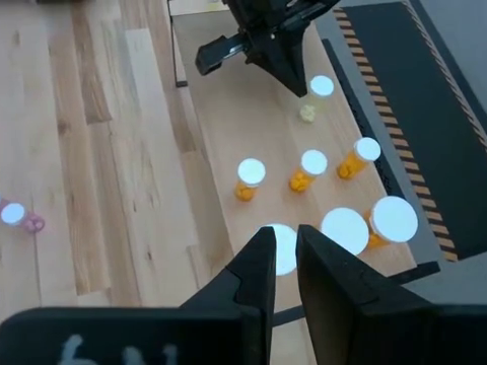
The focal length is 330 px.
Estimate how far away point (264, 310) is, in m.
0.06
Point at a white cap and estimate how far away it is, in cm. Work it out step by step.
Pixel: (344, 227)
Edge pixels: (326, 213), (368, 242)
Apparent span = √((368 − 326)² + (242 − 213)²) = 51 px
True span ≈ 4.6 cm
Depth = focal length × true span / apparent span = 330 × 4.6 / 51 = 29.8 cm
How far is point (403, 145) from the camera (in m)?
1.60
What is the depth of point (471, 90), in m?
1.82
